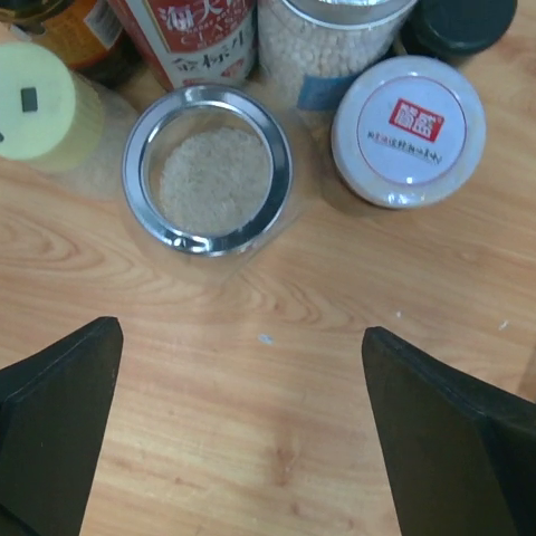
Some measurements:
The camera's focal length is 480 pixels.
Operator: How far must the jaws travel forward to reach the level of the yellow-capped shaker at (27, 104)?
(A) 60 mm
(B) 89 mm
Robot: B
Operator: What is the lateral distance, with direction, from the gripper tips to the red-labelled bottle at (190, 34)?
(A) left 21 mm
(B) right 21 mm
Robot: A
Operator: How much further along its pointing direction must the tool tip go to reach the level of the red-labelled bottle at (190, 34)?
(A) 67 mm
(B) 105 mm
(C) 258 mm
(D) 165 mm
Robot: B
Operator: In 3D, how far are the fingertips from the white-lidded jar at (408, 131)?
(A) 211 mm
(B) 112 mm
Robot: B
Operator: Left of the end effector or right of it, where's the yellow-capped shaker at (27, 104)?
(A) left
(B) right
Robot: A
